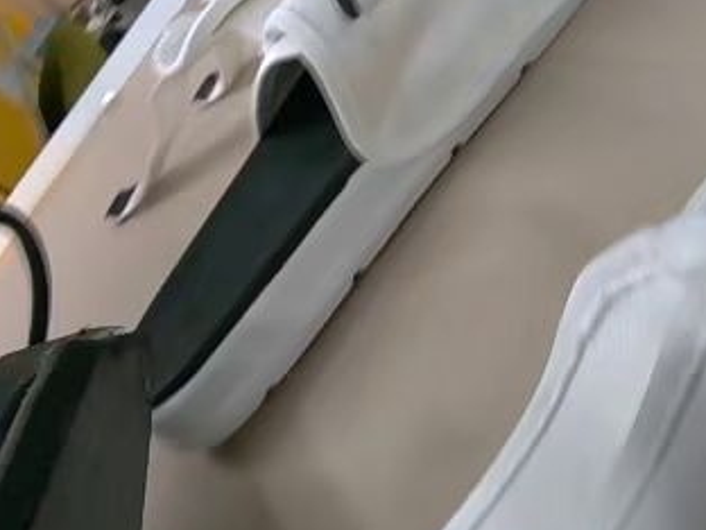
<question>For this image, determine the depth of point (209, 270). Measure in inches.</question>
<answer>~11.8 inches</answer>
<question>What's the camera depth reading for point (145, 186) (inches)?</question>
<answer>~18.5 inches</answer>
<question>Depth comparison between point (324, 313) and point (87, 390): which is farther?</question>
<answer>point (324, 313)</answer>
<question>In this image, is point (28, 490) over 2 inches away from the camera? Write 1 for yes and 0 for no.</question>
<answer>1</answer>
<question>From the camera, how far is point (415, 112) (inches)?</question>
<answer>~10.6 inches</answer>
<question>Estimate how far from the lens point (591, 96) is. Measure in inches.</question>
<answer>~9.5 inches</answer>
